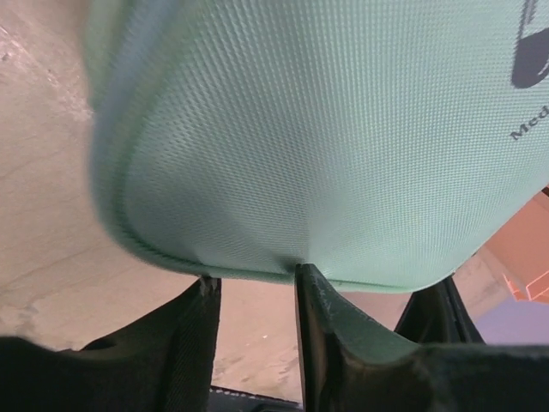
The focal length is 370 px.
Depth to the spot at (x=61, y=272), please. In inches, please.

8.8 in.

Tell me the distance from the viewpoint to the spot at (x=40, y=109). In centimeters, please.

15.7 cm.

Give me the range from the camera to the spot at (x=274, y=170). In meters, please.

0.119 m.

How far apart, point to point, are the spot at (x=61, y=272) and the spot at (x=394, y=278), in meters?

0.193 m.

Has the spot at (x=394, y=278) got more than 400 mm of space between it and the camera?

No.

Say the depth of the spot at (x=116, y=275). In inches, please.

9.7 in.

